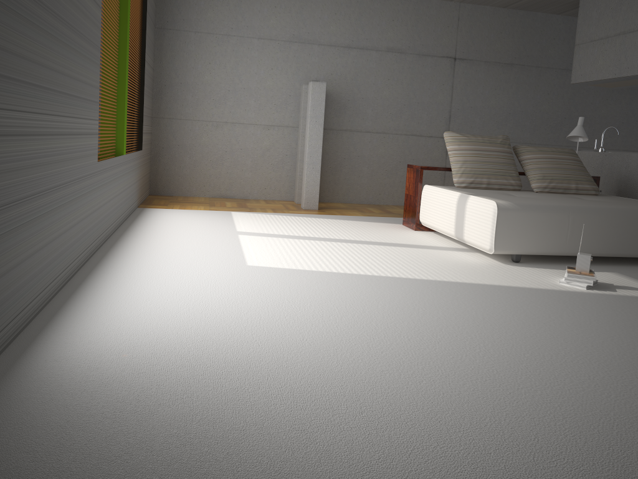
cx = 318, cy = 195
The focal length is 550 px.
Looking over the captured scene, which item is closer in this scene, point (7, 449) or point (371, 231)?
point (7, 449)

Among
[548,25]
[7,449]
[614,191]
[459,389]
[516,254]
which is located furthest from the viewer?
[548,25]

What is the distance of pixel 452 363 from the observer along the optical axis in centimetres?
239

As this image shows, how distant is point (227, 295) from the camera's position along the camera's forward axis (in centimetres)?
318

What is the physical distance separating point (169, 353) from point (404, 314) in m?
1.33

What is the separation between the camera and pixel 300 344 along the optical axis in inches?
98.2

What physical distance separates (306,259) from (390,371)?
2.07 m

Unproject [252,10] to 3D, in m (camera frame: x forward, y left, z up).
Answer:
(7.80, 0.95, 2.62)

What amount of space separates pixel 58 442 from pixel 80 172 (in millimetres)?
2146

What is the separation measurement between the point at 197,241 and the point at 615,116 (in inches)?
300

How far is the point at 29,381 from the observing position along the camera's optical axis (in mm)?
1971

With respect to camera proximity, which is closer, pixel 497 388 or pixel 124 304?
pixel 497 388

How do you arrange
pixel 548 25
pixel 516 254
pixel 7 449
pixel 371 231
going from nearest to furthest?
pixel 7 449 → pixel 516 254 → pixel 371 231 → pixel 548 25

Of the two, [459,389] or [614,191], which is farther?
[614,191]

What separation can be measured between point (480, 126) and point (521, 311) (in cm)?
587

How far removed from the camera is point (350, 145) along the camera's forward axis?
8.30 meters

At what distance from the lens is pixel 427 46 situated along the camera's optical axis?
836 cm

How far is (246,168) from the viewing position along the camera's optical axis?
802 cm

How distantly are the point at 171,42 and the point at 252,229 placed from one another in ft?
11.6

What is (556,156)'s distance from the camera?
612cm

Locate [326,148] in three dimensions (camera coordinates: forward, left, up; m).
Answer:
(8.23, -0.11, 0.71)

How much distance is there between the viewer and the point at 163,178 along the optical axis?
7.81 m

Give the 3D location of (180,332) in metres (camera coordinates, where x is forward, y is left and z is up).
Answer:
(2.55, 0.64, -0.63)
